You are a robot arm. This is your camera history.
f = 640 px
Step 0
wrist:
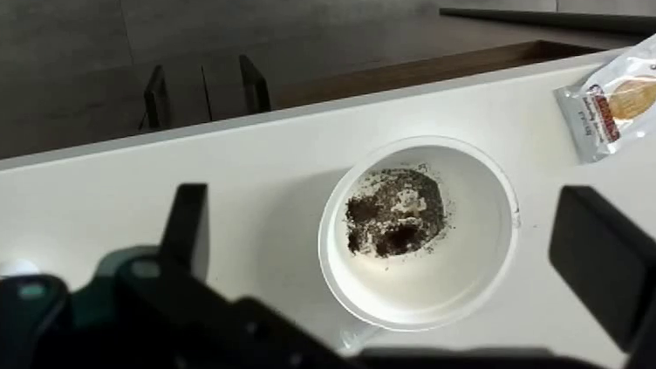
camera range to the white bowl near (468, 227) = 526 millimeters
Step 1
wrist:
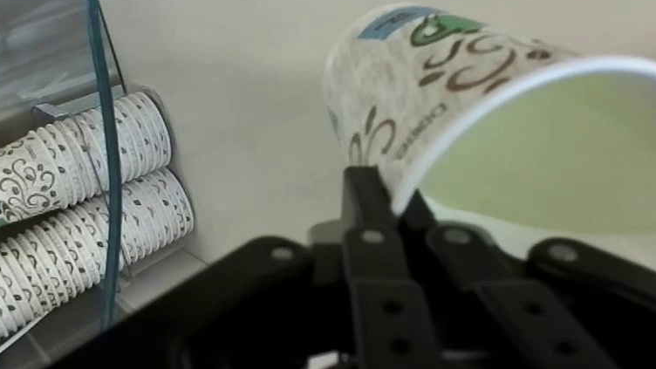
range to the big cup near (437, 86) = 156 millimeters
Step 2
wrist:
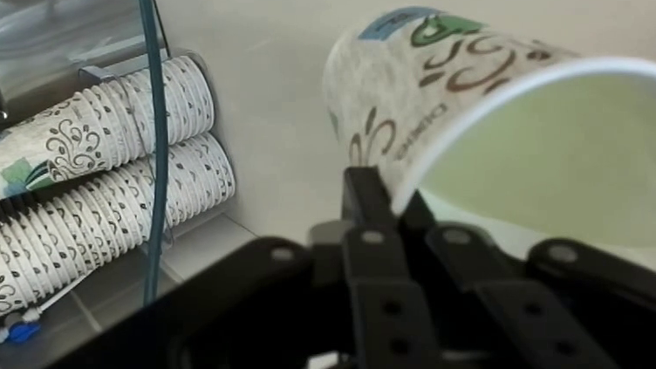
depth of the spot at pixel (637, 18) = 298 millimeters
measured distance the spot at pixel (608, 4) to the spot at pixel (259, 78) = 345 millimeters
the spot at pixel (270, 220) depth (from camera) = 700 millimeters
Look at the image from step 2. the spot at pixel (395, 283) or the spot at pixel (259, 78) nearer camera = The spot at pixel (395, 283)
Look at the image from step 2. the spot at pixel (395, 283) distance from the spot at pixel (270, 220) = 599 millimeters
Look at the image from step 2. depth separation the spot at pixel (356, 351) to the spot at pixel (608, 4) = 215 millimeters
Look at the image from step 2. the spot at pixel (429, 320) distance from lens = 97 millimeters
